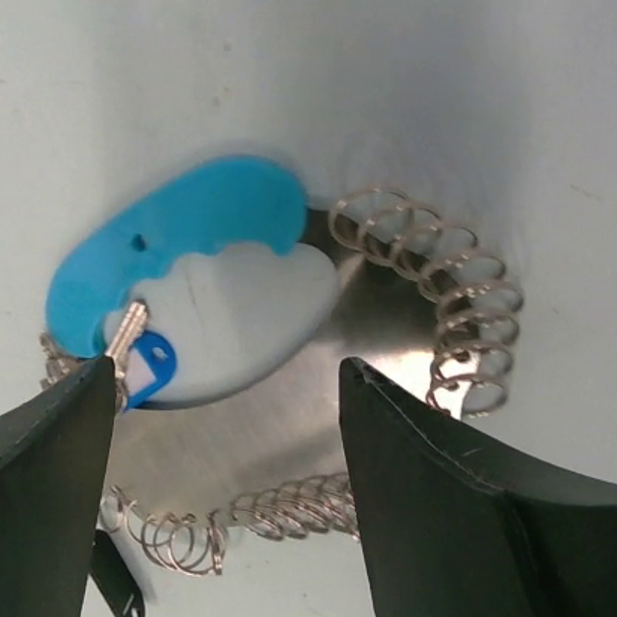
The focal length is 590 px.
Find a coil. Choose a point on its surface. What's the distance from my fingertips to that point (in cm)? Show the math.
Where the fingertips would meet: pixel (225, 369), depth ~ 14.9 cm
Coil: pixel (397, 231), depth ~ 16.7 cm
Ahead = object depth - fingertip depth = 16.7 - 14.9 = 1.8 cm
Right of the fingertips ~ 4.9 cm
Down from the fingertips ~ -3.7 cm
Total distance = sqrt(ahead**2 + right**2 + down**2) = sqrt(1.8**2 + 4.9**2 + (-3.7)**2) = 6.4 cm
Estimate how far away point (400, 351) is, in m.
0.178
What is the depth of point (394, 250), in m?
0.168
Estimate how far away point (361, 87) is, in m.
0.159
